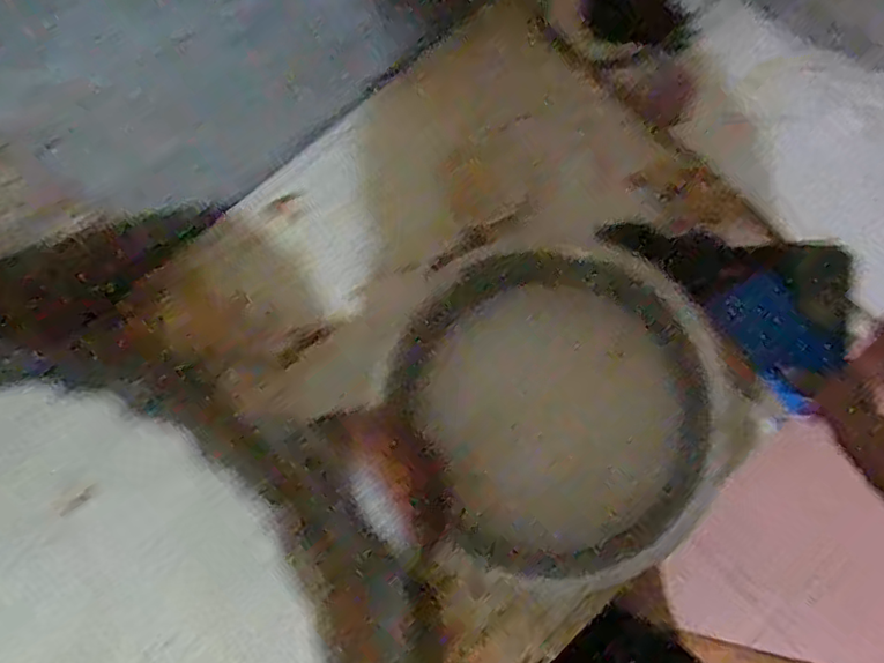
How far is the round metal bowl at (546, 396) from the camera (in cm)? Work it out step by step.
Opposite edges: (387, 400), (742, 402)
Physical size ≈ 37.7 cm
Size in the image = √((742 - 387)² + (402 - 400)²) = 355 px
Focal length ≈ 670 px
Distance = focal length × physical size / size in the image = 670 × 37.7 / 355 = 71.2 cm
